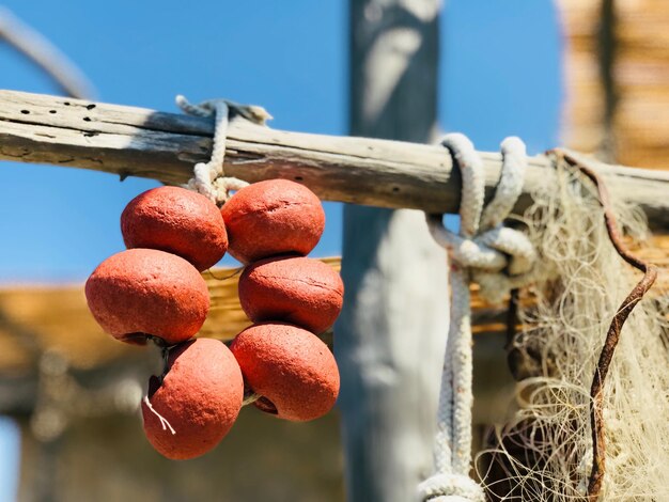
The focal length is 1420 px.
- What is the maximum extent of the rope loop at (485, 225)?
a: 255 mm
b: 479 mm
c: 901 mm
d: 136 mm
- d
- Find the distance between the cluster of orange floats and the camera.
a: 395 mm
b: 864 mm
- b
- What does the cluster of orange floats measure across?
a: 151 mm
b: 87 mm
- a
